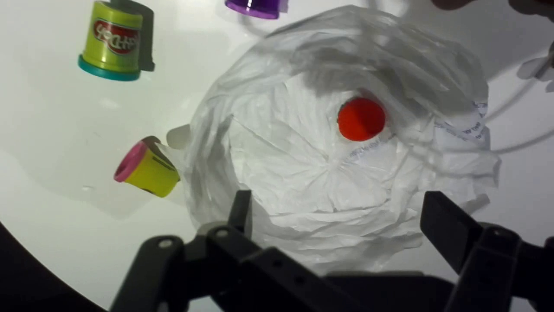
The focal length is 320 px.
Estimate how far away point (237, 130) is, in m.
0.346
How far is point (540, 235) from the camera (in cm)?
45.6
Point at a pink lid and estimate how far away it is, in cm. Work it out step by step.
Position in the image: (133, 157)
Endpoints: (117, 181), (144, 143)
Apparent span = √((144 − 117)² + (181 − 143)²) = 47 px
Physical span ≈ 4.8 cm
Depth = focal length × physical span / apparent span = 320 × 4.8 / 47 = 32.7 cm
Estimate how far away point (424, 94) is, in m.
0.293
